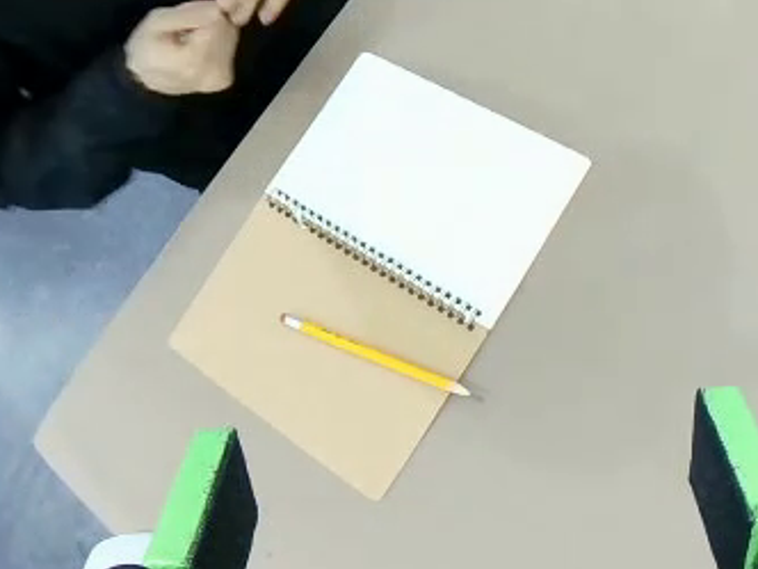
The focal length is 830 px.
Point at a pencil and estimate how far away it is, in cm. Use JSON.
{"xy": [325, 337], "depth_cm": 57.5}
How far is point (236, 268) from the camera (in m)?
0.622
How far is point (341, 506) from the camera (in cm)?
53.7
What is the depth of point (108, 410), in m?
0.613
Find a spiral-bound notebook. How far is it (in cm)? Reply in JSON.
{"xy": [407, 218], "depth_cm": 59.7}
